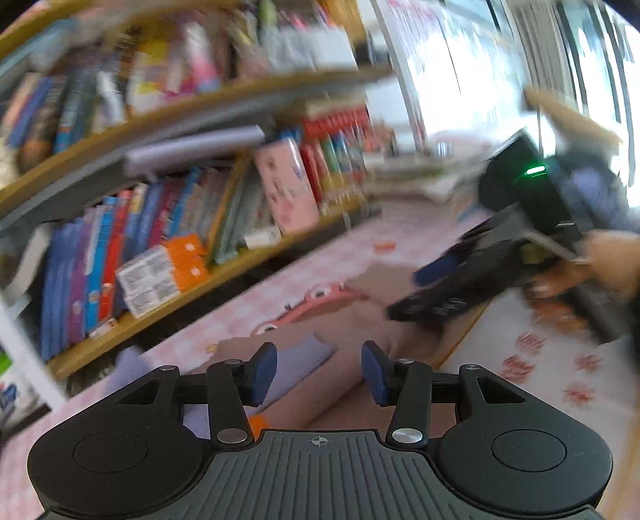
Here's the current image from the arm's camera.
What's the camera's distance to the spot at pixel (302, 141)? Tell me briefly.
=> Maybe 59.2 cm.
What's the camera's distance to the spot at pixel (175, 150)? Tell me briefly.
=> Maybe 40.5 cm.
What's the camera's distance to the spot at pixel (370, 33)? Tell me briefly.
=> Maybe 53.2 cm.
